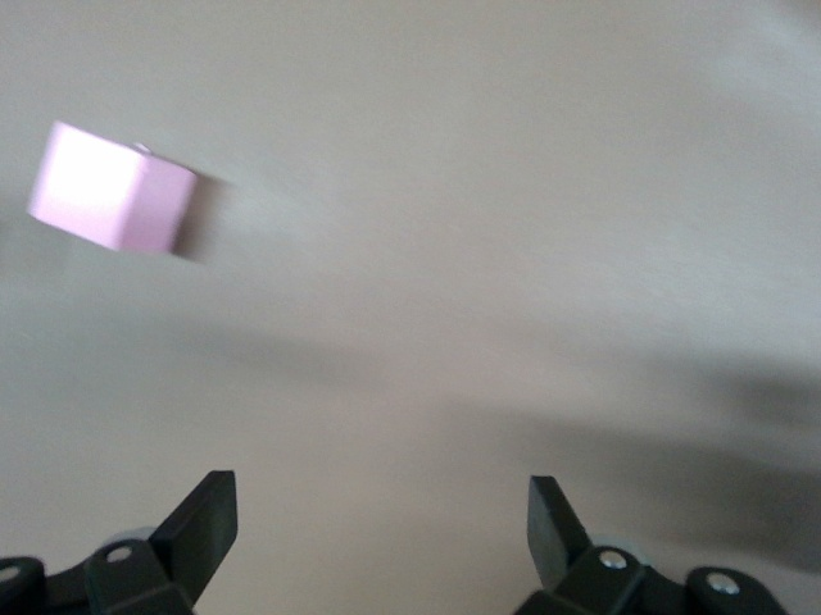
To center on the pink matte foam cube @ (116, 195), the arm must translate left.
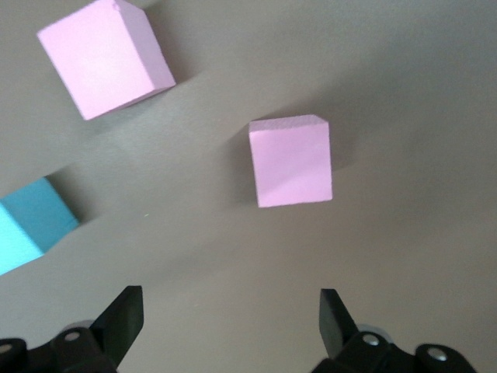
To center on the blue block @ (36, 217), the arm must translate left.
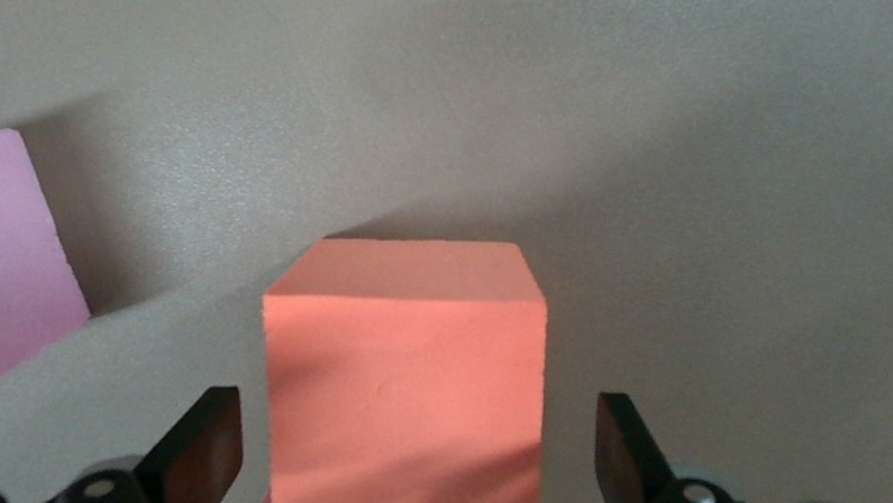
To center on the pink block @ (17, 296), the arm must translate left.
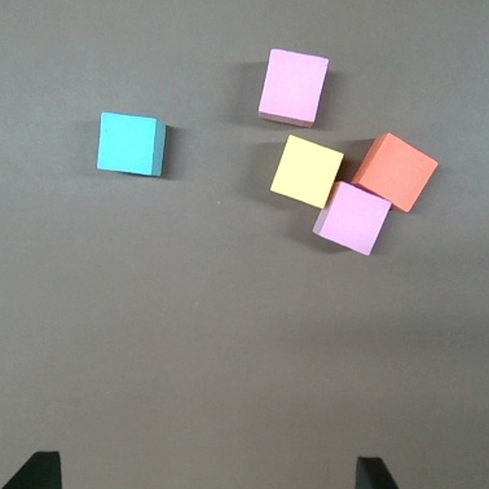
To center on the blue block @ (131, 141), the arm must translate left.
